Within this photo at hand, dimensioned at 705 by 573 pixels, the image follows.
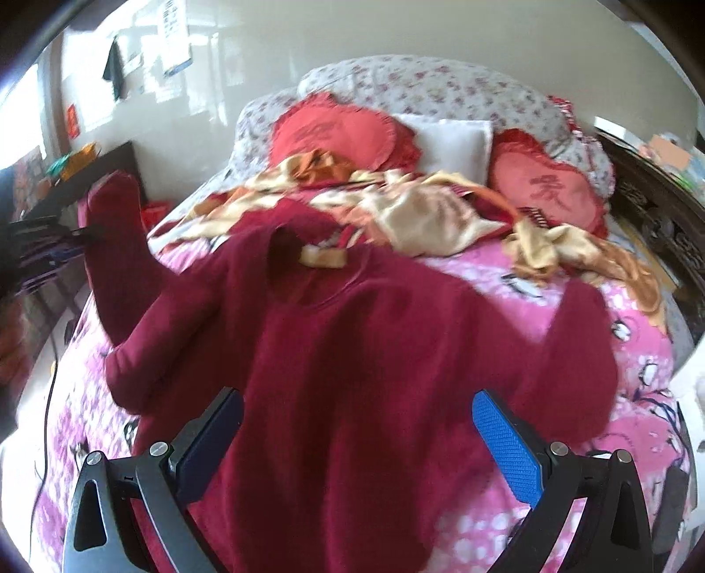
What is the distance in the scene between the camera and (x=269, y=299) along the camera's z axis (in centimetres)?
24.2

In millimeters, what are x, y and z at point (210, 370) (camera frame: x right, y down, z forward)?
(-123, 50, 208)

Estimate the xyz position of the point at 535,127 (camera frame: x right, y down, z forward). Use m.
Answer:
(0.553, -0.562, 0.545)

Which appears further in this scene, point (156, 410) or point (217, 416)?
point (156, 410)

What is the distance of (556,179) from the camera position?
534 millimetres

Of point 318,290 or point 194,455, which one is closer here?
point 194,455

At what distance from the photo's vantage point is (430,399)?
18.8 cm

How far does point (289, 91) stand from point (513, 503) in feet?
3.480

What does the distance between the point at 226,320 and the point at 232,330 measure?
0.012m

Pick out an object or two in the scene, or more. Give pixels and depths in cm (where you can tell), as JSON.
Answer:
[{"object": "pink bedcover", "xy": [640, 433]}, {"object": "dark red sweater", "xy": [352, 375], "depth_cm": 20.7}, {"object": "white pillow", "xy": [449, 141], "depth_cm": 55.1}]

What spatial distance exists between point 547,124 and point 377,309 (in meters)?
0.875

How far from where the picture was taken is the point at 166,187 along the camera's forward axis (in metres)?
1.174

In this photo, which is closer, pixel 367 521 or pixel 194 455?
pixel 194 455

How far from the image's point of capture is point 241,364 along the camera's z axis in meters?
0.210

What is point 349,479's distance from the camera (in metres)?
0.172

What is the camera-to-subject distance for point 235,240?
0.261 meters

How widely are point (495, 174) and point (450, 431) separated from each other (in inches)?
27.69

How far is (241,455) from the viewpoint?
6.60 inches
